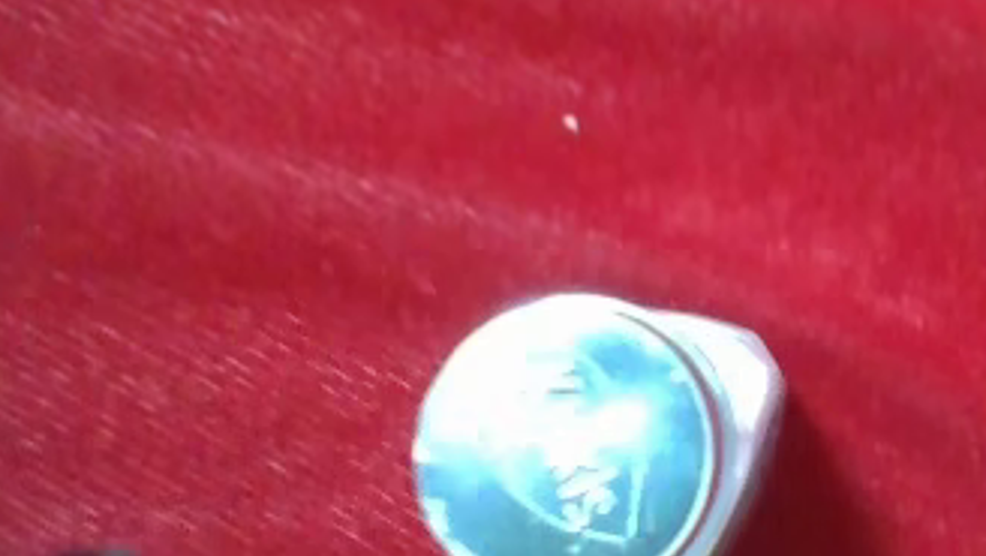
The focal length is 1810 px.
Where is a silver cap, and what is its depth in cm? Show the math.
Location: (569, 434)
Endpoints: (443, 367), (689, 540)
Span in the image = √((689 − 443)² + (540 − 367)²) = 301 px
True span ≈ 3.1 cm
Distance from the camera = focal length × true span ÷ span in the image = 1810 × 3.1 ÷ 301 = 18.6 cm
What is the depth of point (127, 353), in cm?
27.6
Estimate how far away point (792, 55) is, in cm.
27.6
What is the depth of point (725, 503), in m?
0.202
